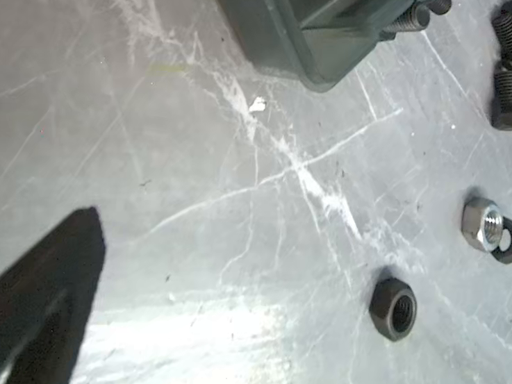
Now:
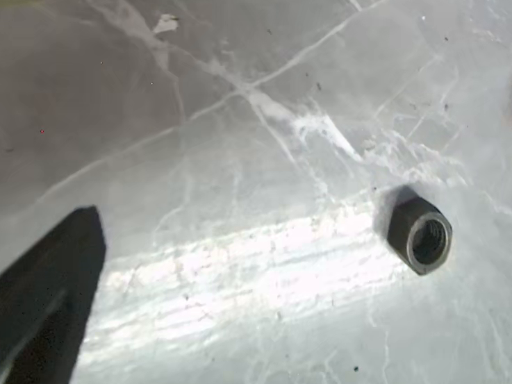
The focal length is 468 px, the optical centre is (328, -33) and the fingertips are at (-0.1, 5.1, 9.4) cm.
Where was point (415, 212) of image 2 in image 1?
[396, 287]
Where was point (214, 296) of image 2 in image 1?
[251, 335]
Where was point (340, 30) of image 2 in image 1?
[361, 133]
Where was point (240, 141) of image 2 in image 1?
[287, 207]
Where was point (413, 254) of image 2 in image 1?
[391, 322]
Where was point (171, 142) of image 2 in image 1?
[244, 200]
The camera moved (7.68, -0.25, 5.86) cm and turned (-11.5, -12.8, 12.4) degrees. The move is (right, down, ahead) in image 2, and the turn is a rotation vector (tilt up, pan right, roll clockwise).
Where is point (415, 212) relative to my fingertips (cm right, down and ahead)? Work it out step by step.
Same point in image 1: (396, 287)
Lens distortion: small
Corrected for the turn = (396, 287) rotated by (11.5, 12.8, -12.4) degrees = (551, 150)
Parallax in x = 551 − 415 = 136 px
Pixels from centre = 551 − 328 = 223 px
Depth = (focal length × move right − pixels from centre × move ahead) ÷ parallax = (468 × 7.68 − 223 × 5.86) ÷ 136 = (3594.24 − 1306.78) ÷ 136 = 2287.46 ÷ 136 = 16.8 cm
Right of the camera ≈ 3.1 cm
Down from the camera ≈ 8.2 cm
Offset = (right, down, depth) − fingertips = (3.1, 8.2, 16.8) − (-0.1, 5.1, 9.4) = (3.2, 3.1, 7.4) cm
Between the fingers? no
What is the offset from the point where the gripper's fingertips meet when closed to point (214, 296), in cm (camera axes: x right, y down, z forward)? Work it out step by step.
Same point in image 1: (251, 335)
Lens distortion: small
Corrected for the turn = (251, 335) rotated by (11.5, 12.8, -12.4) degrees = (421, 200)
Parallax in x = 421 − 214 = 207 px
Pixels from centre = 421 − 328 = 93 px
Depth = (focal length × move right − pixels from centre × move ahead) ÷ parallax = (468 × 7.68 − 93 × 5.86) ÷ 207 = (3594.24 − 544.98) ÷ 207 = 3049.26 ÷ 207 = 14.7 cm
Right of the camera ≈ -3.6 cm
Down from the camera ≈ 9.7 cm
Offset = (right, down, depth) − fingertips = (-3.6, 9.7, 14.7) − (-0.1, 5.1, 9.4) = (-3.5, 4.6, 5.3) cm
Between the fingers? no
